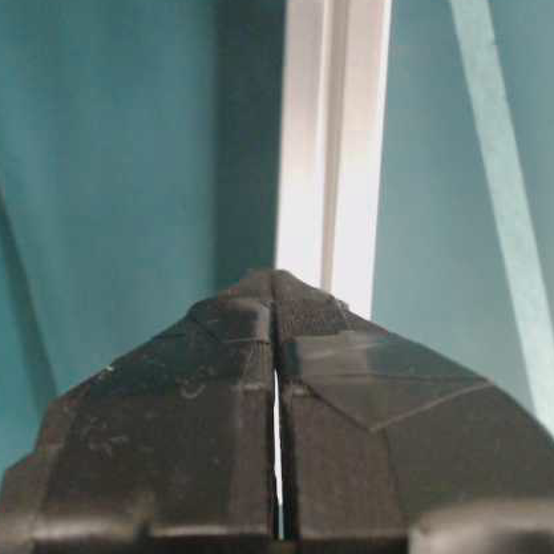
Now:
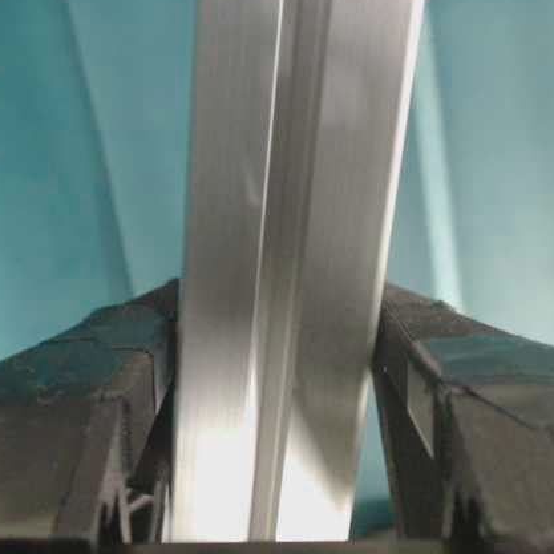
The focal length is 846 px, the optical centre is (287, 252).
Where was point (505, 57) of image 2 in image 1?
out of view
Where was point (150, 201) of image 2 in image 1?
[69, 278]
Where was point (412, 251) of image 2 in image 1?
[477, 325]
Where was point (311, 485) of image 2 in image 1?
out of view
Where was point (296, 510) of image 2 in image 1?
out of view
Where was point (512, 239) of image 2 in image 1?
out of view
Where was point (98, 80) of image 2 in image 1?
out of view
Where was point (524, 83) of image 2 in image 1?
out of view
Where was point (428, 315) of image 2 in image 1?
on the gripper
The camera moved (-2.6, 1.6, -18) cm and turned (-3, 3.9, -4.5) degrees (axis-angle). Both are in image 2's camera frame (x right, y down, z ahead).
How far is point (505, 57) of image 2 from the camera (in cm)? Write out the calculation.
Same point in image 1: out of view, so can't triangulate
Estimated depth ≈ 47.5 cm
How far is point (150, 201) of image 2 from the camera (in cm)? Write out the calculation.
Same point in image 1: (69, 278)
Lens distortion: small
With the camera's turn undone = (69, 278) rotated by (3, -3.9, 4.5) degrees = (7, 214)
Parallax in x = 7 - 150 = -143 px
Pixels from centre = 7 - 287 = -280 px
Depth = (focal length · move right - pixels from centre · move ahead) / parallax = (846 · (-2.6) - (-280) · (-18)) / (-143) = (-2199.6 - 5040) / (-143) = -7239.6 / (-143) = 50.6 cm
